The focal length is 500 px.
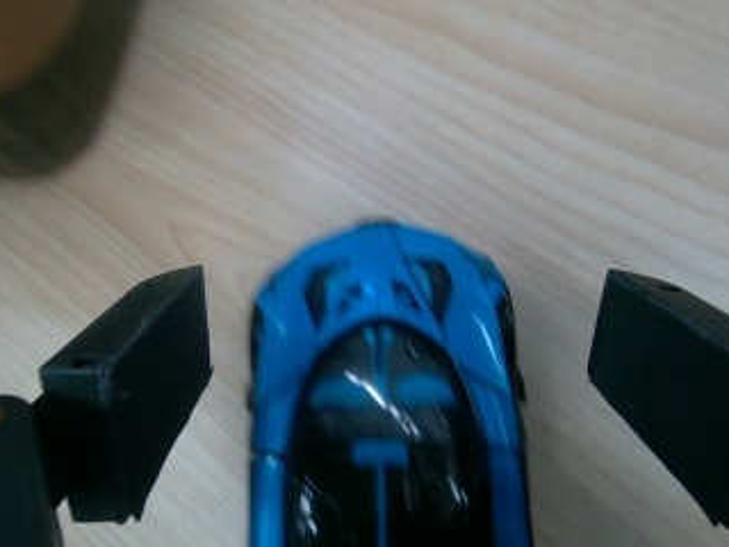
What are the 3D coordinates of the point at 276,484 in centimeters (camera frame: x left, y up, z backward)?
(2.0, -4.7, -11.0)

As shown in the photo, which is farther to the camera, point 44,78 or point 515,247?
point 44,78

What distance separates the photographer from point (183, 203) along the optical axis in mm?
168

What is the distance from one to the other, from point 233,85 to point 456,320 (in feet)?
0.409

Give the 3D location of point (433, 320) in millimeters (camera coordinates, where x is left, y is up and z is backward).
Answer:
(-17, -11, -120)

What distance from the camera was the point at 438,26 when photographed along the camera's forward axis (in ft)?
0.595

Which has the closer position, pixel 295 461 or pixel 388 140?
pixel 295 461

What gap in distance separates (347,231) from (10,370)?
4.69 inches

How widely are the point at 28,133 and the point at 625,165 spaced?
0.214m

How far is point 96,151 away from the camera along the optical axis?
0.179 meters

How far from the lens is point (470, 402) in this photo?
112mm

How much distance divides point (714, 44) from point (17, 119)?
0.254 m

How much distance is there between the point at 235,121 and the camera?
0.581 feet

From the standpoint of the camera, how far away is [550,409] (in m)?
0.136

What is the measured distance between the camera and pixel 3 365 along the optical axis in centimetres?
15.6

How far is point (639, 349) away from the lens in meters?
0.085
